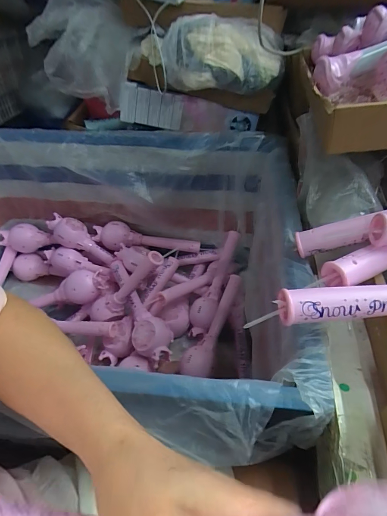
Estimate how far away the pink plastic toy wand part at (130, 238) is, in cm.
91.8
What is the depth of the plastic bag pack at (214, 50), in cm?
66.7
